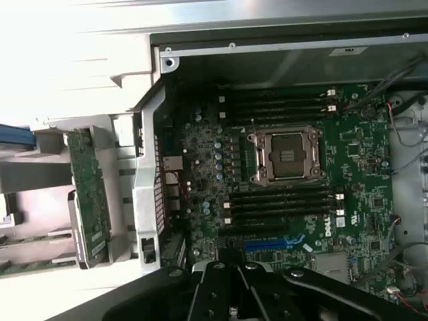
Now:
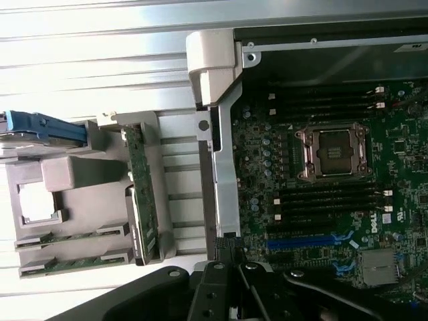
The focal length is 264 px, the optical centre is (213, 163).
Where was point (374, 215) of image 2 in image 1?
[327, 219]
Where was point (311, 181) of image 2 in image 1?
[264, 184]
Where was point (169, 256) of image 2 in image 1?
[122, 259]
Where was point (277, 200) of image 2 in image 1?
[227, 204]
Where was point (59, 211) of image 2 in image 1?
[11, 214]
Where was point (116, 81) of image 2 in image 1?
[71, 84]
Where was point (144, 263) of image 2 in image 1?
[88, 267]
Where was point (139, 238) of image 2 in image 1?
[82, 242]
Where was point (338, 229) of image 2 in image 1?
[291, 233]
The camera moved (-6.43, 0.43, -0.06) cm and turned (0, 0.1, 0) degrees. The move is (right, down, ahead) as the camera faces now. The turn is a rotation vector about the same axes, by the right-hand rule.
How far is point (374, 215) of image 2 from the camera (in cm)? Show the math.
In image 1: (327, 219)
Lens distortion: small
With the camera's turn undone = (327, 219) rotated by (0, -0.1, 0) degrees = (326, 219)
Shift in x = 326 - 374 = -48 px
Pixels from centre = 326 - 213 = 113 px
Depth = (focal length * move right - pixels from centre * move ahead) / shift = (264 * (-6.43) - 113 * (-0.06)) / (-48) = (-1697.52 - (-6.78)) / (-48) = -1690.74 / (-48) = 35.2 cm
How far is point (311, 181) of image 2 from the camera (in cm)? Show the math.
In image 1: (264, 184)
Lens distortion: small
With the camera's turn undone = (264, 184) rotated by (0, -0.1, 0) degrees = (264, 184)
Shift in x = 264 - 311 = -47 px
Pixels from centre = 264 - 213 = 51 px
Depth = (focal length * move right - pixels from centre * move ahead) / shift = (264 * (-6.43) - 51 * (-0.06)) / (-47) = (-1697.52 - (-3.06)) / (-47) = -1694.46 / (-47) = 36.1 cm
